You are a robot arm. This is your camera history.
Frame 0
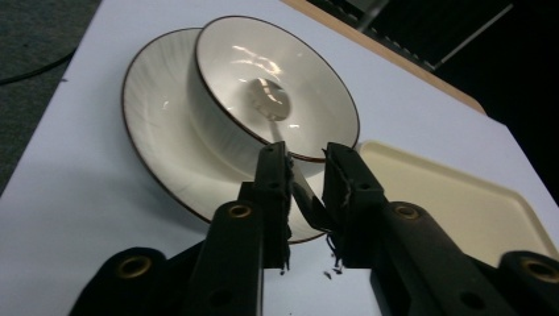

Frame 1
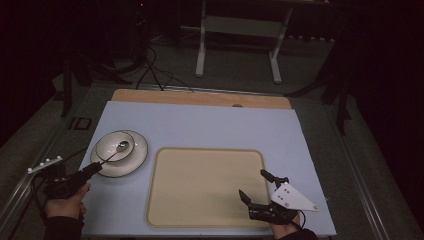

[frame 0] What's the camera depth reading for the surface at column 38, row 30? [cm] In camera coordinates, the surface at column 38, row 30 has a depth of 87.2 cm.
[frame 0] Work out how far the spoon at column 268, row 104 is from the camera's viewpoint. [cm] The spoon at column 268, row 104 sits 19.8 cm from the camera.
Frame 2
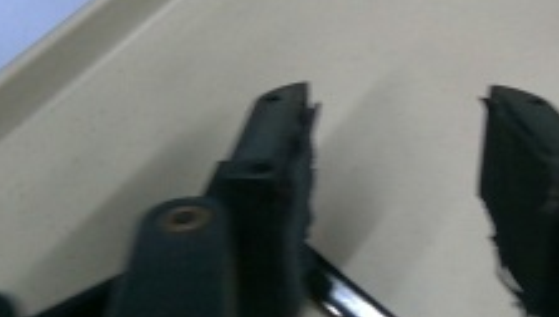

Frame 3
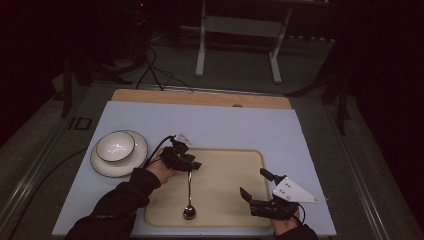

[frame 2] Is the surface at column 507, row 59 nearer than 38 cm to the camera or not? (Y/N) Y.
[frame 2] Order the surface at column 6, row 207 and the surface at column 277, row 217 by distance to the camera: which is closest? Between the surface at column 6, row 207 and the surface at column 277, row 217, the one more in the foreground is the surface at column 277, row 217.
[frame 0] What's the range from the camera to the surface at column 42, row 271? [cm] Measured from the camera, the surface at column 42, row 271 is 12.3 cm away.
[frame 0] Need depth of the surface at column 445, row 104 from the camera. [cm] The estimated depth of the surface at column 445, row 104 from the camera is 52.4 cm.
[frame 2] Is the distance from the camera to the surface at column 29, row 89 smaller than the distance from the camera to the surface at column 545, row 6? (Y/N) Y.
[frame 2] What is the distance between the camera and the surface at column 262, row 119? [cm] The depth at the surface at column 262, row 119 is 9.4 cm.
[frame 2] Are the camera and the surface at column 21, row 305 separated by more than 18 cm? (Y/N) N.
